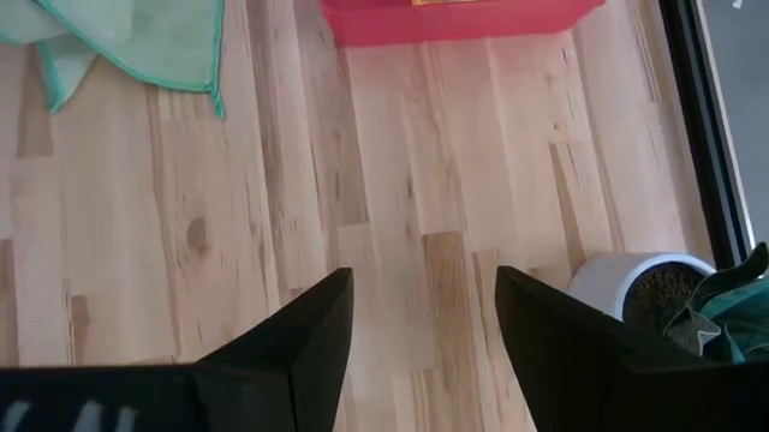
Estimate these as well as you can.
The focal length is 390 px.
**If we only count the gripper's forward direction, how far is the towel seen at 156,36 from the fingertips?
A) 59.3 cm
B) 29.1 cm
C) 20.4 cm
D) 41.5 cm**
B)

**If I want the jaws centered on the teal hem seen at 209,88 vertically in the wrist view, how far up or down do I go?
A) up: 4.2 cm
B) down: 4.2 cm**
A)

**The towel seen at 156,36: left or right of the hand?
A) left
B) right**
A)

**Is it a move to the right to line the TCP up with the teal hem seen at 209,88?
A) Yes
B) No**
B)

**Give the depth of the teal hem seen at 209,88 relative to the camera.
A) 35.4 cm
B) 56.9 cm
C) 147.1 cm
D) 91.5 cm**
A)

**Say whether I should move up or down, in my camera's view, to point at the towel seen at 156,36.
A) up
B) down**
A)

